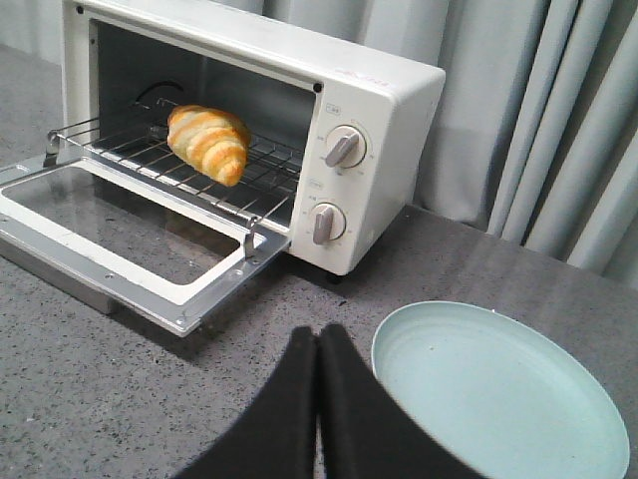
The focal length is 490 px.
Please tell me the depth of the point at (520, 232) as seen from the camera. about 26.5 inches
For this photo, is the point at (430, 18) or the point at (476, 303) closer to the camera? the point at (476, 303)
Could you estimate how far the point at (278, 295) is from the camera? about 18.4 inches
